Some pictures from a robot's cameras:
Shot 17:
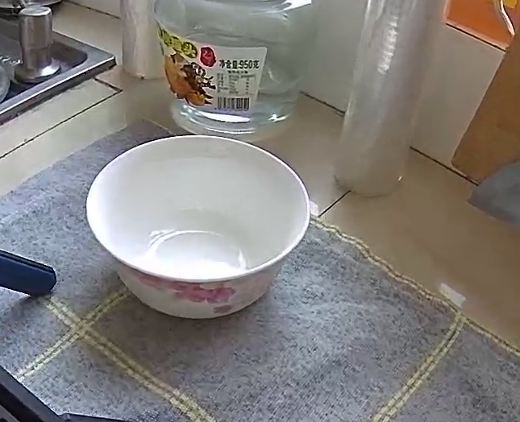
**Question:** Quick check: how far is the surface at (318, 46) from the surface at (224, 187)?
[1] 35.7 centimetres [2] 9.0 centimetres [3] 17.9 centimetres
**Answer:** 3

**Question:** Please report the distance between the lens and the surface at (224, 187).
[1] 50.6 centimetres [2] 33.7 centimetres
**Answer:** 2

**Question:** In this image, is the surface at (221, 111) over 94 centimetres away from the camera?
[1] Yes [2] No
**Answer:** 2

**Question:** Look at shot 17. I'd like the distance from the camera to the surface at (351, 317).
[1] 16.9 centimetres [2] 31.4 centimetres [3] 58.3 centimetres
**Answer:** 2

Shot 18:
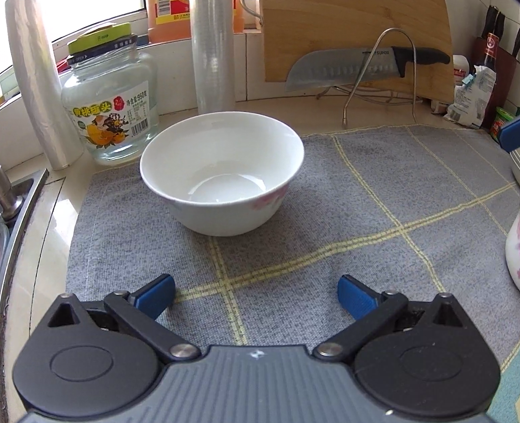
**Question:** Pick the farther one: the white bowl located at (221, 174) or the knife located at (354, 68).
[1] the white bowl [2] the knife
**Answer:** 2

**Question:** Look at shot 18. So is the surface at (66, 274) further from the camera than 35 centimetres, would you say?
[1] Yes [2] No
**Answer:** 2

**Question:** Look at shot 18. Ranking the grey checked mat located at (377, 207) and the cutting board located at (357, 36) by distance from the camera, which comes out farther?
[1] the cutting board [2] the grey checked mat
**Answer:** 1

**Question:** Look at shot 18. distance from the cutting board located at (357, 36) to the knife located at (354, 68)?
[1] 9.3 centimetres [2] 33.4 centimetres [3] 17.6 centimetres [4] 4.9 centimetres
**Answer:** 4

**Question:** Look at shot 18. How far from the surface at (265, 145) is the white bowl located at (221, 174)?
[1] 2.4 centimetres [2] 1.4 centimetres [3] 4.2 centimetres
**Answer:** 3

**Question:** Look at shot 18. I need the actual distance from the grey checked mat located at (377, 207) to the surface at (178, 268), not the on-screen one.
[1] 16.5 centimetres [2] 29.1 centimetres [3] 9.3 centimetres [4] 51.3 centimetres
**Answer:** 1

